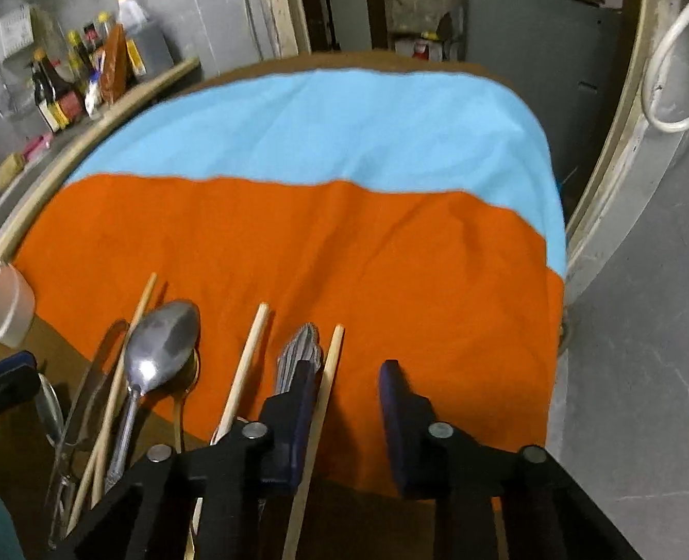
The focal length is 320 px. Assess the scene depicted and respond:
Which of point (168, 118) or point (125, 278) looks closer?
point (125, 278)

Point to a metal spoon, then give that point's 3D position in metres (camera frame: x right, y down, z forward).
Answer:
(163,340), at (-0.089, 0.029, 0.136)

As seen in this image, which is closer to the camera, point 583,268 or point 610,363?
point 610,363

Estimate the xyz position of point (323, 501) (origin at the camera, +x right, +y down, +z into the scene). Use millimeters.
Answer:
(-8, 84, 99)

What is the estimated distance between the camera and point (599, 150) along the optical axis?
0.528m

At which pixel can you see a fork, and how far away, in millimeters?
(302, 345), 134 millimeters

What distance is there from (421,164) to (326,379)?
0.458 ft

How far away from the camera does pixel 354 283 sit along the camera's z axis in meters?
0.151

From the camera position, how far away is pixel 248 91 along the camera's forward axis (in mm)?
270

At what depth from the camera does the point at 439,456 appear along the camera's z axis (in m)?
0.073

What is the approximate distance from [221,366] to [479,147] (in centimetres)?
20.3

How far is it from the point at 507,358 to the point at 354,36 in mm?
1887

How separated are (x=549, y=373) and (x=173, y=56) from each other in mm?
886

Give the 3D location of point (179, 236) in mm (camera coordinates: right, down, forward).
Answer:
(-107, -29, 185)

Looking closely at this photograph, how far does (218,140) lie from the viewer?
238 millimetres

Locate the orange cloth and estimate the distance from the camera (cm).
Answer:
(341, 252), 16.1 cm

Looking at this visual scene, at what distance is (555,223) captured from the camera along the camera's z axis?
184 millimetres

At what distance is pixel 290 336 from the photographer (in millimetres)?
141

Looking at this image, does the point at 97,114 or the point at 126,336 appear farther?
the point at 97,114

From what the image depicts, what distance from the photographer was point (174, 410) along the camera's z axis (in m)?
0.124
